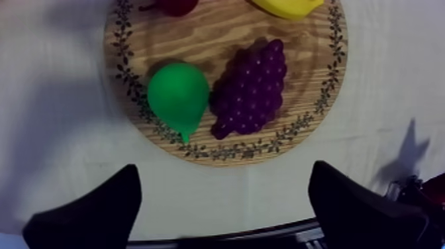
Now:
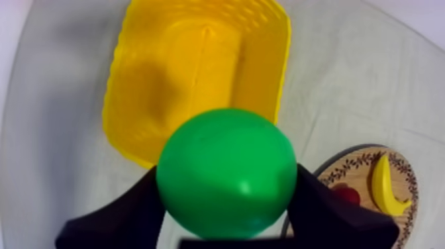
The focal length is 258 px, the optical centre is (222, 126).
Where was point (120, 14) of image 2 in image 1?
out of view
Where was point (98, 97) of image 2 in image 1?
out of view
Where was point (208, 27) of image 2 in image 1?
out of view
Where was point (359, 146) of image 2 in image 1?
out of view
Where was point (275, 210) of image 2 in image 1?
on the gripper
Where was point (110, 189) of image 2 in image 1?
out of view
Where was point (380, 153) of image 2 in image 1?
out of view
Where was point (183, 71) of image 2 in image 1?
out of view
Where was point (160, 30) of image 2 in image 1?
out of view
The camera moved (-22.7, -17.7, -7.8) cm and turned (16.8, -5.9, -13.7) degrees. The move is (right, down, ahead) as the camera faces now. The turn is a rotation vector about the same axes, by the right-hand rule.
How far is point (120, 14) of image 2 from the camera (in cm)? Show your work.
In image 1: out of view, so can't triangulate
Estimated depth ≈ 35.6 cm
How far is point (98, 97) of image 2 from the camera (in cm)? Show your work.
In image 1: out of view, so can't triangulate
Estimated depth ≈ 36.4 cm
